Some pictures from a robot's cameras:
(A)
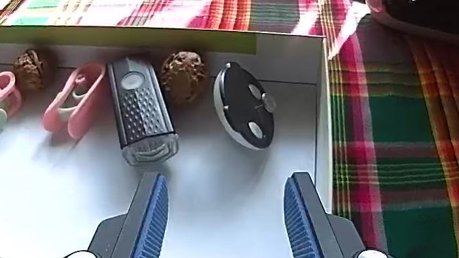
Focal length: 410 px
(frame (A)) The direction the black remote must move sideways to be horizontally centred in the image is right.
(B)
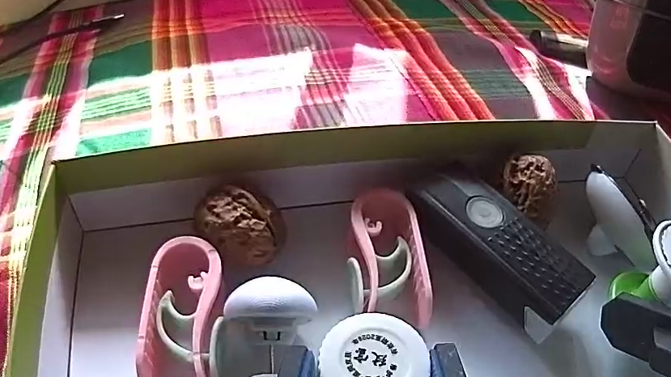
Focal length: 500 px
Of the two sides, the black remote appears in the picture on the right.
